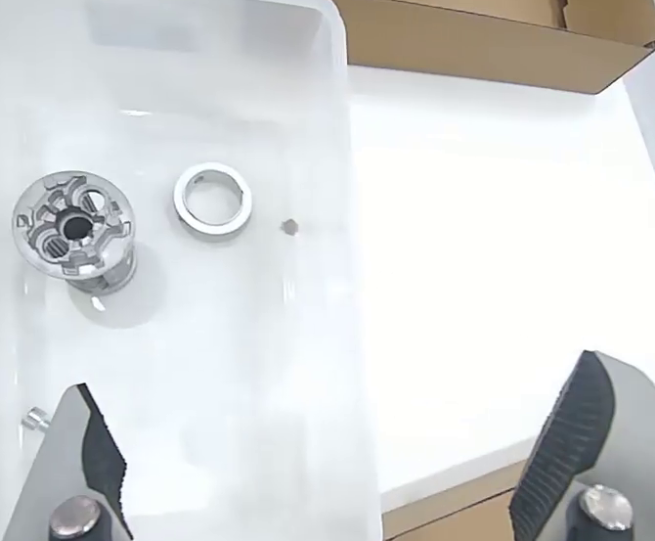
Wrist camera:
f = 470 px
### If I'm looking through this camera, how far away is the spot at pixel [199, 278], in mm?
304 mm or so.

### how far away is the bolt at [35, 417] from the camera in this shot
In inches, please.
That's 10.3 in.

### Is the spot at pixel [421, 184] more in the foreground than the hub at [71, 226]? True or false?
False

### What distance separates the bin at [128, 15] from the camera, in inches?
10.7 in, roughly.

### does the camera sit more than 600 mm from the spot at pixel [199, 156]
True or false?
False

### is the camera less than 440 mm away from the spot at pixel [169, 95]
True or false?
True

